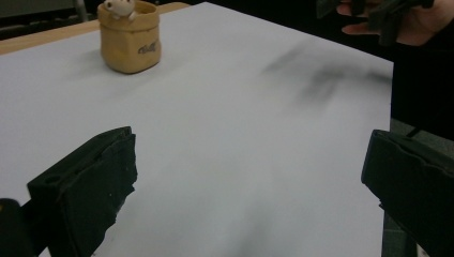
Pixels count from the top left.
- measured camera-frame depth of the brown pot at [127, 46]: 0.30 m
